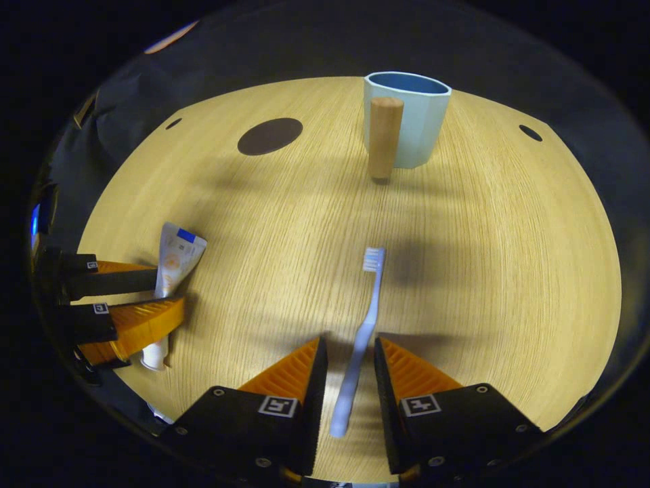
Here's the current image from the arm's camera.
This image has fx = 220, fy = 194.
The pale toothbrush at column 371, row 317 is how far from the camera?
14.9 centimetres
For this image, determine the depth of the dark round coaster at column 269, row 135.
27.1 centimetres
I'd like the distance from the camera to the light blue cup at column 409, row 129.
15.4 centimetres
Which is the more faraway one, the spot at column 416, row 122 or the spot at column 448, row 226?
the spot at column 448, row 226
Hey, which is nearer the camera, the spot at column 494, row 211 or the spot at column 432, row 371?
the spot at column 432, row 371
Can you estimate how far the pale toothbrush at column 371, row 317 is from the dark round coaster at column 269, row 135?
29.1 centimetres
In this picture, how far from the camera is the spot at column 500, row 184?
18.4 centimetres
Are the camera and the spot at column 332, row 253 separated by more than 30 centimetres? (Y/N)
N
